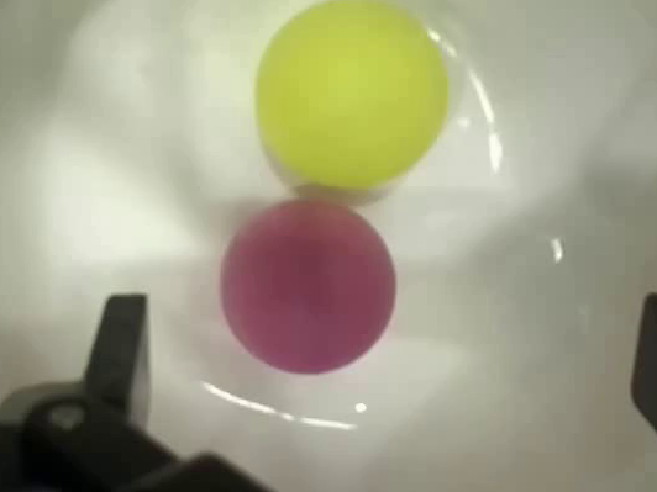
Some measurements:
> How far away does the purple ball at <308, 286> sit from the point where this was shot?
Roughly 20.0 cm.
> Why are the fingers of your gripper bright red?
They aren't red; the visible gripper fingers are black.
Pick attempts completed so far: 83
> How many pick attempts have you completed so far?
I have completed 83 pick attempts so far.
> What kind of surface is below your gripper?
It is a smooth, glossy white surface that looks like the inside of a bowl.
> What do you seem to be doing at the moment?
I seem to be reaching with an open gripper to pick up a ball.
